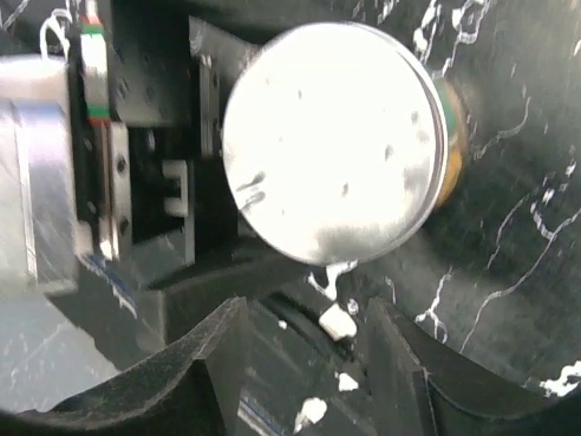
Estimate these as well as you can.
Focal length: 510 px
Prompt: what's the forward distance to the metal lid @ x=334, y=153 from the fingertips along the approach axis
Report lengths in inches. Leave out the unit.
Response: 2.1

Prompt: Does the metal lid @ x=334, y=153 appear on the left or right relative to the tool tip?
Response: right

